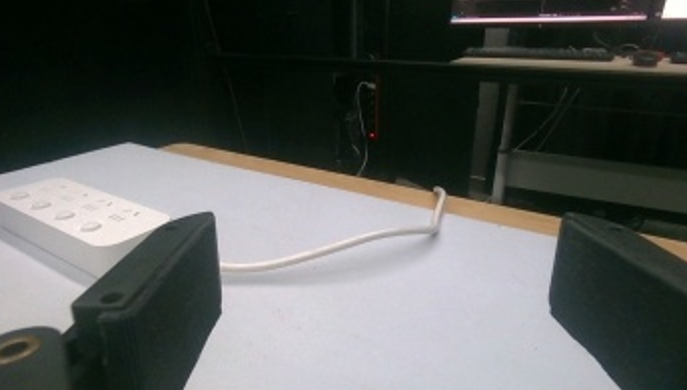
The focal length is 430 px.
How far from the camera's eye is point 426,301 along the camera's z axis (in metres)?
0.312

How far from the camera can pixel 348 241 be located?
0.349 m

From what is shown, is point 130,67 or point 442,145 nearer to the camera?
point 130,67

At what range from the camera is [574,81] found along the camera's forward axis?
3.337ft

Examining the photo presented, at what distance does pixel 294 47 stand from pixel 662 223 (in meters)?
1.584

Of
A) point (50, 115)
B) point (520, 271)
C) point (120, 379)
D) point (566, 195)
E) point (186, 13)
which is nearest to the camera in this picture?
point (120, 379)

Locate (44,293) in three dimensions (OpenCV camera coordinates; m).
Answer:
(-0.223, 0.073, 0.314)

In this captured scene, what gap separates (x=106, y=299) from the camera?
0.063 m

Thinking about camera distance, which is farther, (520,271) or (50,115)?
(50,115)

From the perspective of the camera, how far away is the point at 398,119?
7.385ft

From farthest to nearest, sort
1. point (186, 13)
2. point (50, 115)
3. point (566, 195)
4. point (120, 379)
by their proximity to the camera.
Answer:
point (566, 195) → point (186, 13) → point (50, 115) → point (120, 379)

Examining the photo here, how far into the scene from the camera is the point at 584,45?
154.0 cm

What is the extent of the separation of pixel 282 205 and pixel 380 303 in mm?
200

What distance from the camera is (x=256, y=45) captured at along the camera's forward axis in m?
1.547

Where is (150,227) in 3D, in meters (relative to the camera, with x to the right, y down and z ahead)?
(-0.158, 0.026, 0.351)

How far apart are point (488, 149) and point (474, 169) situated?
0.102 metres

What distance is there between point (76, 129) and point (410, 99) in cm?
147.4

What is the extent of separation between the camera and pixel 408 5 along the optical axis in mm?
2096

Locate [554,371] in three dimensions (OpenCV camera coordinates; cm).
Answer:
(12.3, 10.2, 25.0)

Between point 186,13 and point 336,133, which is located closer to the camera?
point 186,13

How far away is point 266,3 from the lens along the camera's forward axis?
5.046 ft

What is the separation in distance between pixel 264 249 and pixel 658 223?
6.009 feet

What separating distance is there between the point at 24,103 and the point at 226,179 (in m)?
0.923
